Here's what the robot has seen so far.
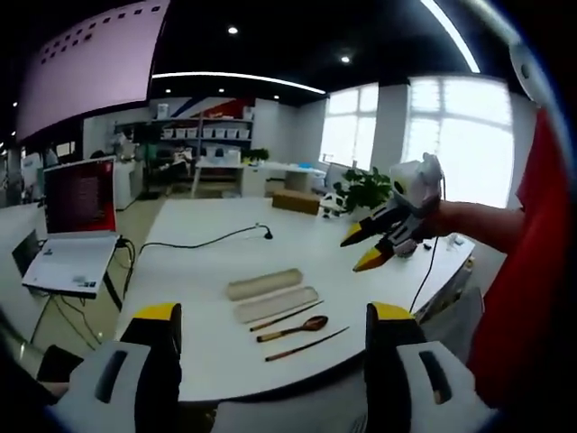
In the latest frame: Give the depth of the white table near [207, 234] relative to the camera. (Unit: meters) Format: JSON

{"value_m": 0.778}

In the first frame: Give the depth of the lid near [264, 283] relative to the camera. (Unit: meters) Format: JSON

{"value_m": 0.534}

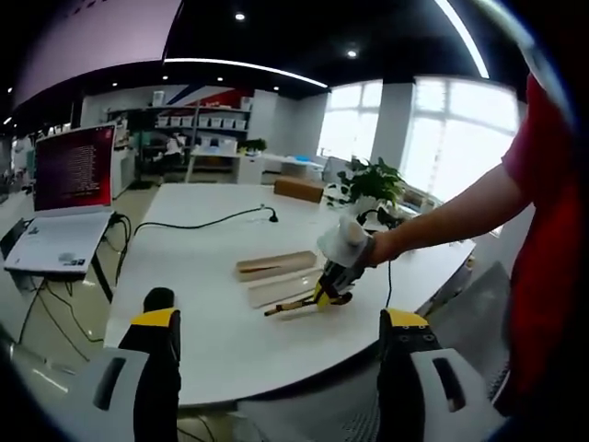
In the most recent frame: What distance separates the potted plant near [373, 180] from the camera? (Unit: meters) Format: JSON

{"value_m": 1.073}

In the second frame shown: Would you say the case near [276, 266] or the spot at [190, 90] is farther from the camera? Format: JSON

{"value": "spot at [190, 90]"}

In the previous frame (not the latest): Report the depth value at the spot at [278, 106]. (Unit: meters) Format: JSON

{"value_m": 5.435}

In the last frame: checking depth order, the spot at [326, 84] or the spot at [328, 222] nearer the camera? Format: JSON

{"value": "spot at [328, 222]"}

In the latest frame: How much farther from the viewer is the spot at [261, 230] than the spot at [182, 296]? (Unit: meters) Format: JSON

{"value_m": 0.351}

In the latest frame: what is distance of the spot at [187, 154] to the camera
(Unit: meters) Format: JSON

{"value_m": 3.923}

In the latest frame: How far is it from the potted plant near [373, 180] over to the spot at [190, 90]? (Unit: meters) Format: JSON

{"value_m": 5.914}

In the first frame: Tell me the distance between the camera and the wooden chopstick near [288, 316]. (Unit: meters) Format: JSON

{"value_m": 0.441}

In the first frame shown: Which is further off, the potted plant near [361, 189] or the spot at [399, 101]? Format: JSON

{"value": "spot at [399, 101]"}

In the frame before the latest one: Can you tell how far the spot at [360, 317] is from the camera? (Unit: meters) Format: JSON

{"value_m": 0.442}

